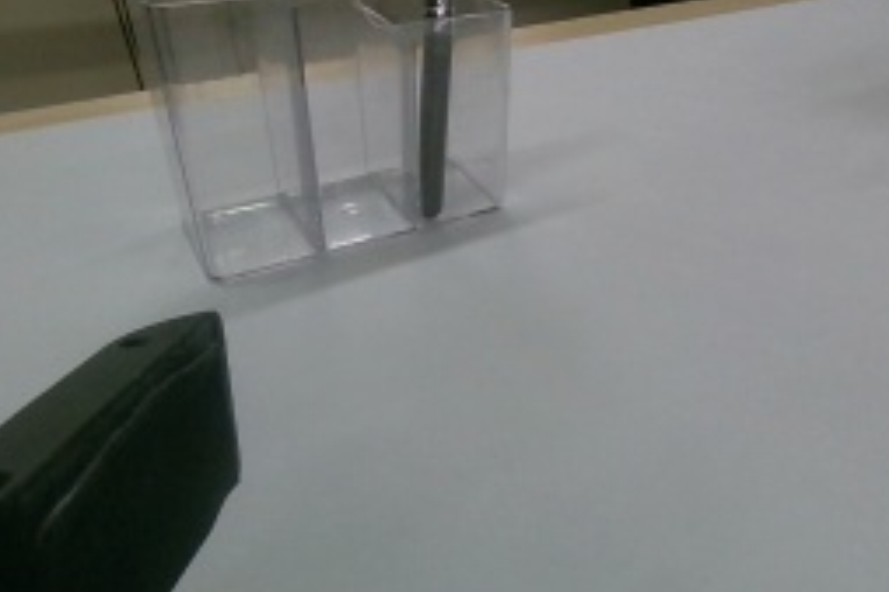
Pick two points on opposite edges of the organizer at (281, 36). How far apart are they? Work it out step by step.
Real size ≈ 12.5 cm
Edge pixels: (167, 125), (509, 49)
Apparent size = √((509 - 167)² + (125 - 49)²) = 350 px
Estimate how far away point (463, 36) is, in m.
0.277
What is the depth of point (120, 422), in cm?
7.0
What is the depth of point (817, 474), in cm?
21.3
